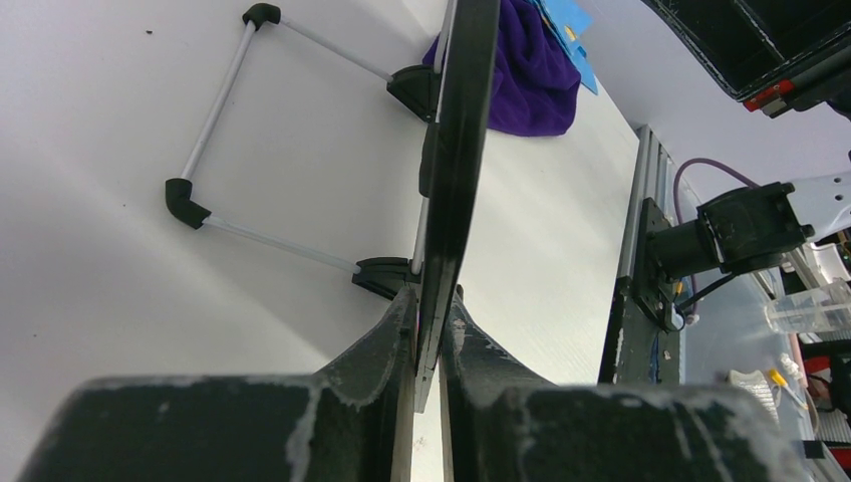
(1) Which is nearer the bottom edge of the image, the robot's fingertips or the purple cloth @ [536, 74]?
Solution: The robot's fingertips.
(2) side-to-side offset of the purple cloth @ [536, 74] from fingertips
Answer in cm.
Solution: 11.0 centimeters right.
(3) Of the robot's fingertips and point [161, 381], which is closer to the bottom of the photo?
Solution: Point [161, 381].
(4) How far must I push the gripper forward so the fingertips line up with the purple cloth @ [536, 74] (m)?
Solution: Approximately 0.331 meters.
